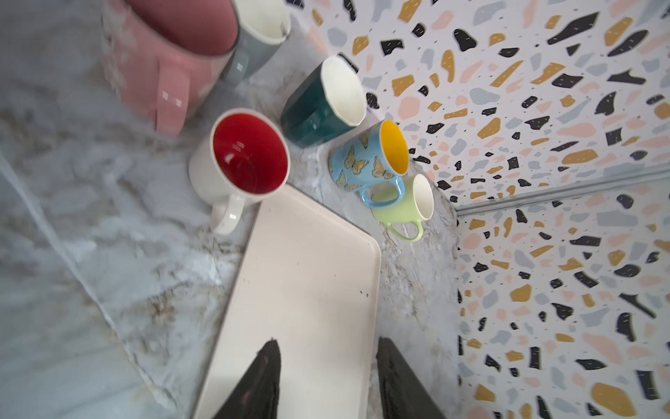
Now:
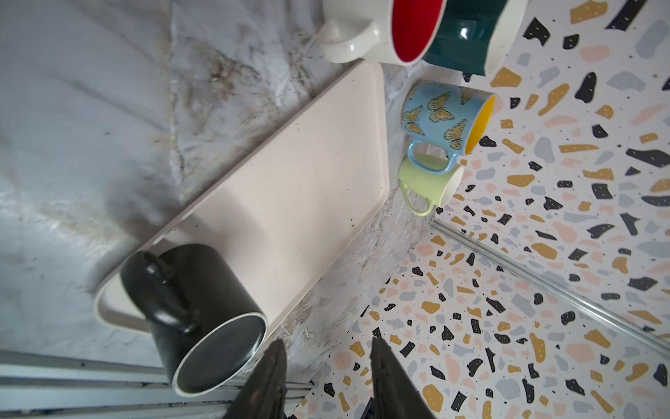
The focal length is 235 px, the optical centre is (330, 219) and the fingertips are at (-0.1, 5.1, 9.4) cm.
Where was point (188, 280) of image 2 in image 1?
out of view
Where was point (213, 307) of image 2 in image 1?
out of view
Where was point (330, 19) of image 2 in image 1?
[213, 204]
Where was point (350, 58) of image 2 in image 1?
[237, 219]
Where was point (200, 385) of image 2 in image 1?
out of view
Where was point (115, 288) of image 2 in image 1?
out of view
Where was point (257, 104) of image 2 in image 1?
[201, 299]
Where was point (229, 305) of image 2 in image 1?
out of view
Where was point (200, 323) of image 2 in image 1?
out of view
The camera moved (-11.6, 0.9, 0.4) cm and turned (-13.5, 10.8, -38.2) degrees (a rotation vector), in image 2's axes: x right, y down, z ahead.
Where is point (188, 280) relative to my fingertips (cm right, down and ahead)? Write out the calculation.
Same point in image 1: out of view, so can't triangulate
Depth by eye ≈ 19.6 cm
Right of the camera ≈ -11.9 cm
Down from the camera ≈ 4.7 cm
Offset = (right, down, depth) - fingertips = (-11.9, 4.7, 19.6) - (-0.1, 5.1, 9.4) = (-11.8, -0.4, 10.2) cm
Between the fingers? no
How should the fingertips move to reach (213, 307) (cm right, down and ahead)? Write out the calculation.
Same point in image 1: out of view, so can't triangulate
Depth by eye ≈ 18.2 cm
Right of the camera ≈ -9.1 cm
Down from the camera ≈ 6.3 cm
Offset = (right, down, depth) - fingertips = (-9.1, 6.3, 18.2) - (-0.1, 5.1, 9.4) = (-9.0, 1.2, 8.8) cm
Between the fingers? no
